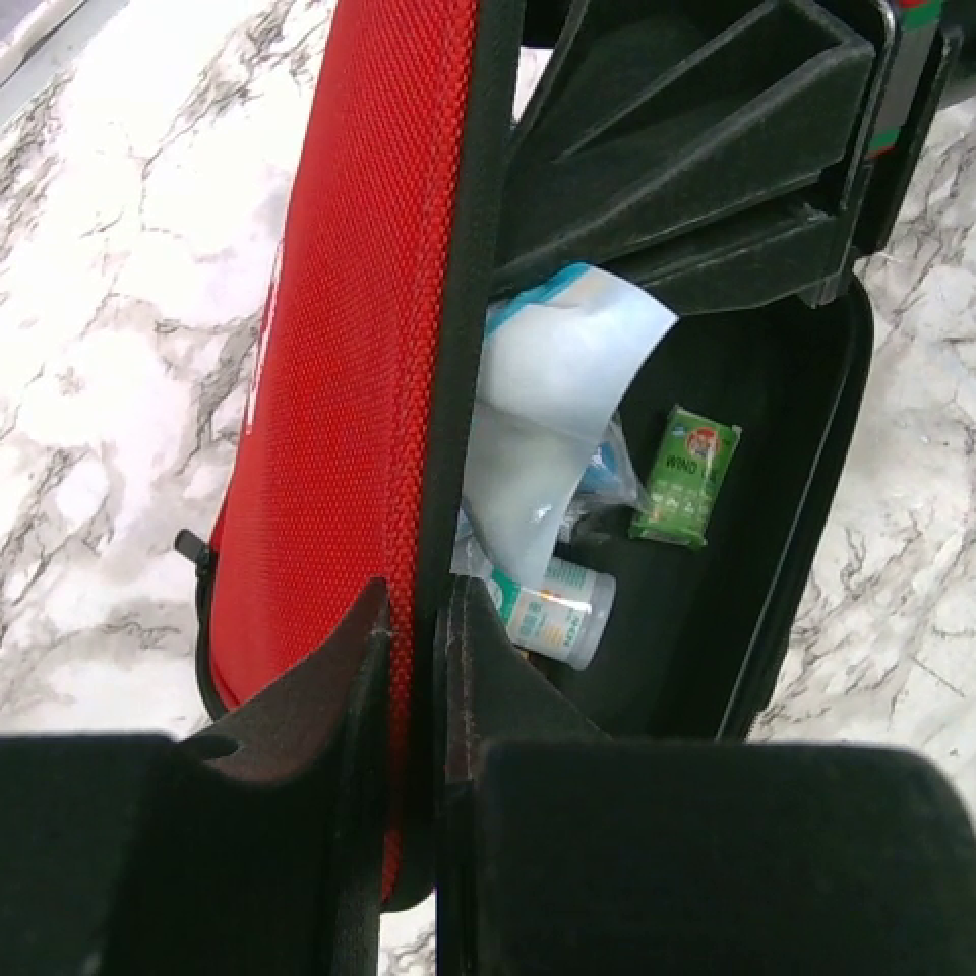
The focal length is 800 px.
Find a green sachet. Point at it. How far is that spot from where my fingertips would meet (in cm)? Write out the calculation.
Where the fingertips would meet: pixel (424, 597), depth ≈ 14.9 cm
Green sachet: pixel (696, 448), depth ≈ 37.1 cm
Forward = object depth − fingertip depth = 37.1 − 14.9 = 22.2 cm
Right of the fingertips ≈ 11.6 cm
Down from the fingertips ≈ -4.2 cm
Total distance = √(forward² + right² + down²) = √(22.2² + 11.6² + (-4.2)²) = 25.4 cm
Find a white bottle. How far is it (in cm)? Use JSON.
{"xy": [558, 621], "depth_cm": 34.8}
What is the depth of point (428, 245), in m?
0.13
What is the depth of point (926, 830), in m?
0.03
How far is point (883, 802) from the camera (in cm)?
3.3
